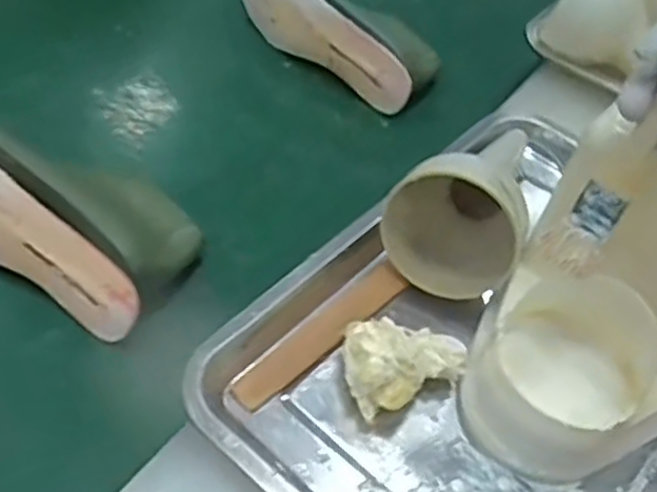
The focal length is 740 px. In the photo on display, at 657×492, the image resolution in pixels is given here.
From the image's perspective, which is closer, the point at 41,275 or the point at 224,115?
the point at 41,275

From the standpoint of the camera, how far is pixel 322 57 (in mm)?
733

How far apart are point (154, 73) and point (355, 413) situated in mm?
437

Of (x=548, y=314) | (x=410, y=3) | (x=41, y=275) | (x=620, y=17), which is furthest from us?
(x=410, y=3)

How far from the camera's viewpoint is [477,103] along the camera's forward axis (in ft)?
2.463

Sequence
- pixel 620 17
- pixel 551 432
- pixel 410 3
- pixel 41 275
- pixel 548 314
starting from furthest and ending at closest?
pixel 410 3 → pixel 620 17 → pixel 41 275 → pixel 548 314 → pixel 551 432

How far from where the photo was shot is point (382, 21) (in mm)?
713

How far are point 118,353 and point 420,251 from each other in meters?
0.221

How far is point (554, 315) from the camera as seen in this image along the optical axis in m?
0.447

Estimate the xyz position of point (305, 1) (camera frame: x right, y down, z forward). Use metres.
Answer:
(-0.022, -0.239, 0.717)

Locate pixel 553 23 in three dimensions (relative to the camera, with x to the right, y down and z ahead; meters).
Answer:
(0.210, -0.208, 0.694)

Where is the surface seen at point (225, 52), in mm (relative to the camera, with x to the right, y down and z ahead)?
(-106, -201, 758)

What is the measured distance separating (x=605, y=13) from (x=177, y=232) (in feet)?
1.422

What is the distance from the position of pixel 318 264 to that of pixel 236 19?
402 millimetres

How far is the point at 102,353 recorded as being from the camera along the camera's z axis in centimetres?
50.6

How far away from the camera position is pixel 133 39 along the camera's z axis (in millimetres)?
754

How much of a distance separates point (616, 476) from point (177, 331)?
297 millimetres

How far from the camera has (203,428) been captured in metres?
0.411

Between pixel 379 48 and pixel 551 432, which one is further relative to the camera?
pixel 379 48

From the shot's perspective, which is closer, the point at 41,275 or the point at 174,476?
the point at 174,476

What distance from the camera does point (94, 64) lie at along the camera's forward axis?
730mm

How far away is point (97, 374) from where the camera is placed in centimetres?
49.9

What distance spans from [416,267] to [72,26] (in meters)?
0.488
